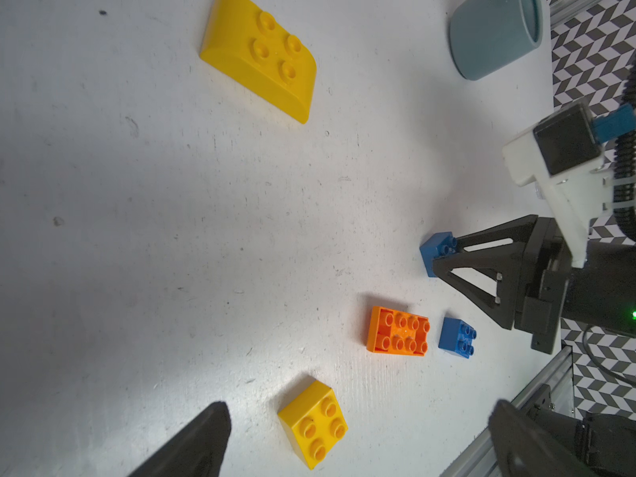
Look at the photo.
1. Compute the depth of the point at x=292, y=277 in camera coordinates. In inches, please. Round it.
7 in
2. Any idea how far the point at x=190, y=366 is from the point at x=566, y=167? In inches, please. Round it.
9 in
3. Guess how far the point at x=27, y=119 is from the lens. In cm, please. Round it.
12 cm
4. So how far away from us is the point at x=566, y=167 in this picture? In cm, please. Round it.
15 cm
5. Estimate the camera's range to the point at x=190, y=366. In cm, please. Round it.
14 cm
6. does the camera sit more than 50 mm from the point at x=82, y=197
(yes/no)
yes
